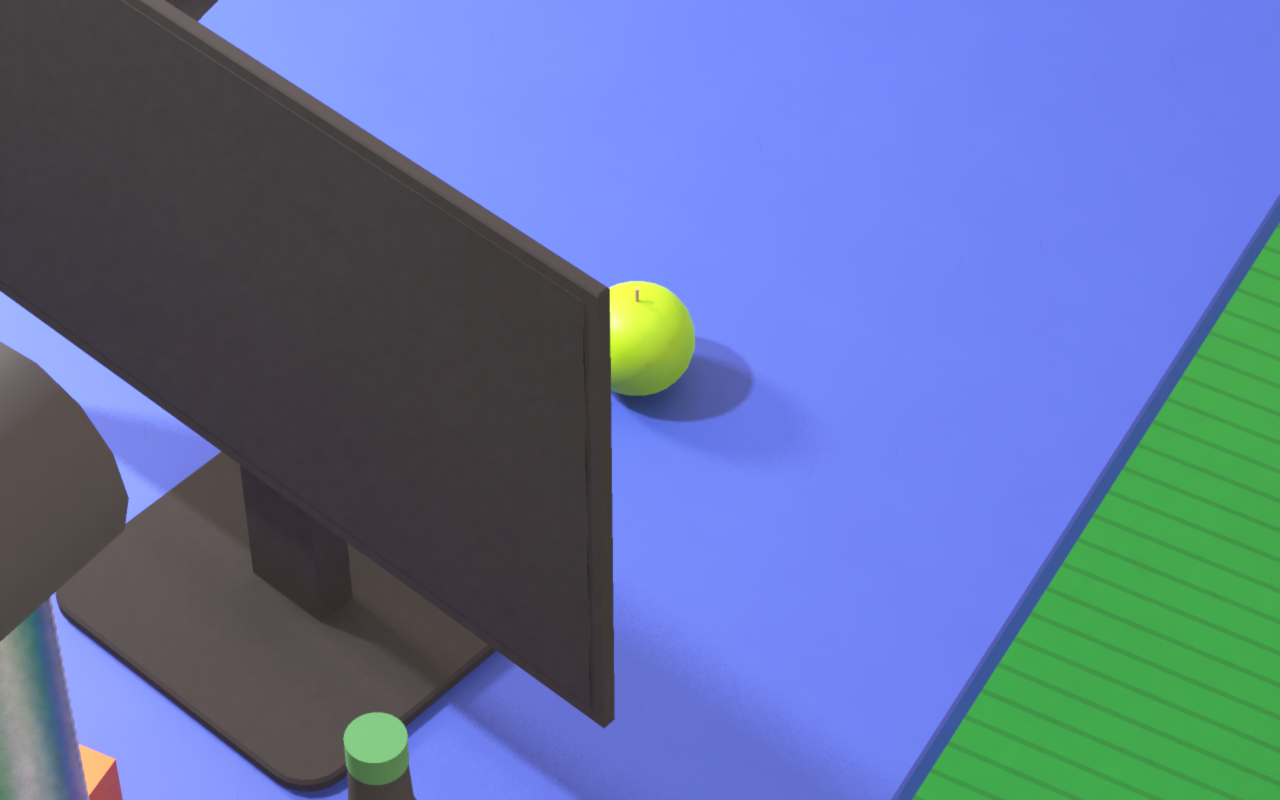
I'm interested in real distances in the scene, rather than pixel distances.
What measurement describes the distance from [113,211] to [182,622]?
0.854 feet

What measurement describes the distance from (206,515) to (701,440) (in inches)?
11.57

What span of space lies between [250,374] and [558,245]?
395 millimetres

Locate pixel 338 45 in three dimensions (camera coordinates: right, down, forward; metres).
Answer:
(-0.198, -0.233, 2.380)

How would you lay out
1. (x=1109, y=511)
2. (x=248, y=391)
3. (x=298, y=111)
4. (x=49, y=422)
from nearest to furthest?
(x=49, y=422) → (x=298, y=111) → (x=248, y=391) → (x=1109, y=511)

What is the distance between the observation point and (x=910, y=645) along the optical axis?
2.034 metres

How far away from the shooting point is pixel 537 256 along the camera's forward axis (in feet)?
5.361

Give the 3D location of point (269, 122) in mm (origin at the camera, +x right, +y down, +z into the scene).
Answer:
(-177, -133, 1733)

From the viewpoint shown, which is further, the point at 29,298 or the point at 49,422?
the point at 29,298

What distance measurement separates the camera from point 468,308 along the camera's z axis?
1.701 meters

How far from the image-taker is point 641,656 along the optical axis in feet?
6.658

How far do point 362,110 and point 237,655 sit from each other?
0.461 m

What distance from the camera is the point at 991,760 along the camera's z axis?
3076 millimetres

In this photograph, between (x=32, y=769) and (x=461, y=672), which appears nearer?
(x=32, y=769)

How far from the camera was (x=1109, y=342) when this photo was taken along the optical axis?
219.5cm

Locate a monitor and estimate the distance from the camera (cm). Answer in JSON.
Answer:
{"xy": [316, 380], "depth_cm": 184.9}

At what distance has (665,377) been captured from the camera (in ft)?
7.004

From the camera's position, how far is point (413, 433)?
5.934 feet
